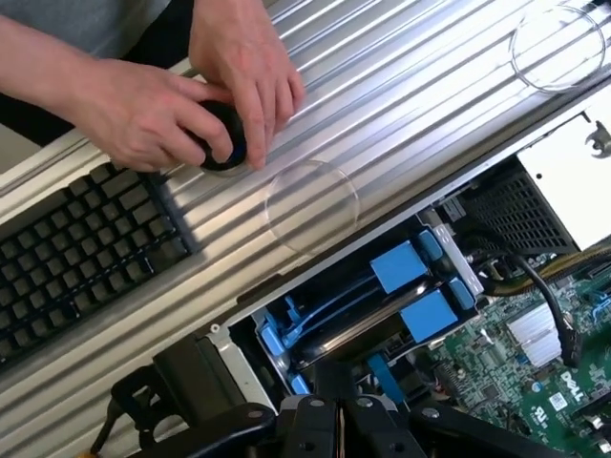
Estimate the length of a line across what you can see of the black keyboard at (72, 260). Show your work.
Real size ≈ 12.0 cm
Opposite edges: (37, 203), (101, 307)
Apparent size = √((101 - 37)² + (307 - 203)²) = 122 px
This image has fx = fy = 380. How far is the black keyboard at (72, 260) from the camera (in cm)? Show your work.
Distance from the camera = focal length × real size / apparent size = 380 × 12.0 / 122 = 37.4 cm
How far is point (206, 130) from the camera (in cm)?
30.8
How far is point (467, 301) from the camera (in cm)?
20.3
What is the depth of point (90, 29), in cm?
38.2
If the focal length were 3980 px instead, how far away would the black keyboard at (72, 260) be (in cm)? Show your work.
Distance from the camera = focal length × real size / apparent size = 3980 × 12.0 / 122 = 391.5 cm
